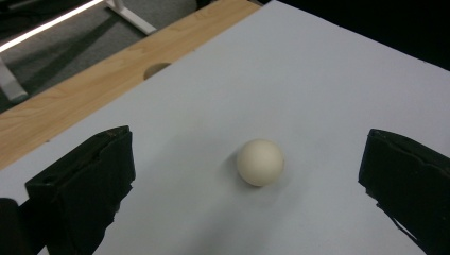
Operator: Quick check: width of the ball? Measure in millimetres. A rough figure will do. Format: JSON
Robot: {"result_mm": 40}
